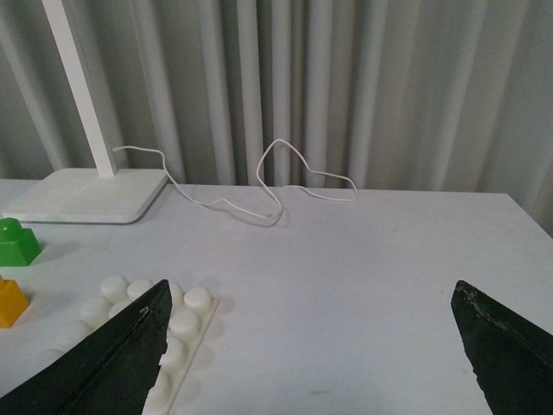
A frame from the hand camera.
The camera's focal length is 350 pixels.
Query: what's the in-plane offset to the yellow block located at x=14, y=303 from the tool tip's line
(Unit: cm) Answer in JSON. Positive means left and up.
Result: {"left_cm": 28, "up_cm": -19}
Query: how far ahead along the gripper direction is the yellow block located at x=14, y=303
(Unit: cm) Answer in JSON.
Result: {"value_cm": 18}
